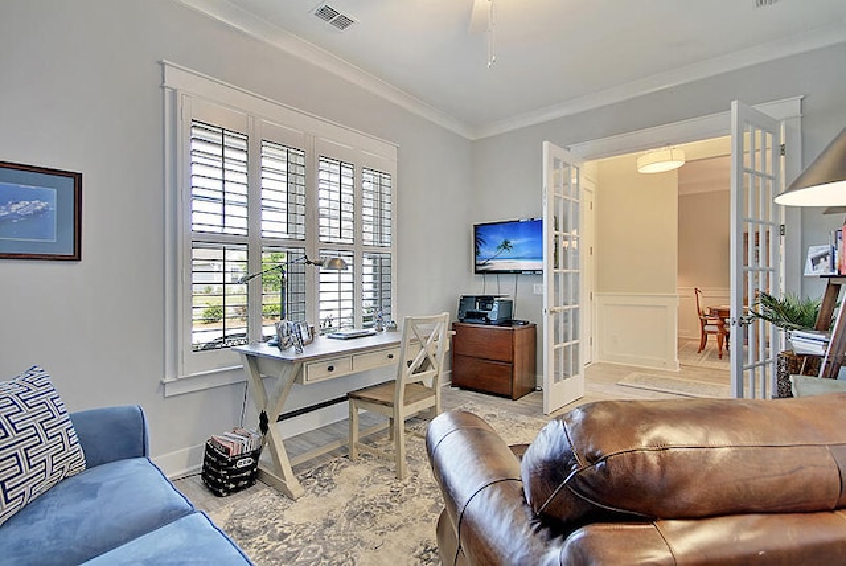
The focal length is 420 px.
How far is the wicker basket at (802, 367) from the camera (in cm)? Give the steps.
Endpoints: (791, 349), (791, 397)
True span ≈ 27.7 cm
Apparent span = 397 - 349 = 48 px
Depth = focal length × true span / apparent span = 420 × 27.7 / 48 = 242.4 cm
